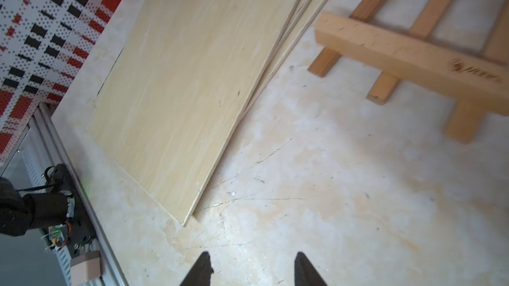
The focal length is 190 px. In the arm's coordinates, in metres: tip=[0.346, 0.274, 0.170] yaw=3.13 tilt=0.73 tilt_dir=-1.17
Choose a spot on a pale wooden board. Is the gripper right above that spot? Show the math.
Pale wooden board: at (175, 94)
Spot straight below the gripper: (292, 223)
Offset right in the picture ≈ -0.182 m
Offset up in the picture ≈ 0.187 m
Picture right, in the arm's axes = (cos(yaw), sin(yaw)) = (cos(3.13), sin(3.13)) = (-1.000, 0.012)
Picture up, in the arm's axes = (-sin(yaw), cos(yaw)) = (-0.012, -1.000)
Move = offset right × picture right + offset up × picture up = -0.182 × (-1.000, 0.012) + 0.187 × (-0.012, -1.000) = (0.180, -0.189) m
New position = tip + move = (0.346, 0.274) + (0.180, -0.189) = (0.526, 0.085) m
Length of the move = √(0.180² + (-0.189)²) = 0.261 m
Lined up (within 0.02 m)? 0.261 ≥ 0.02, so no
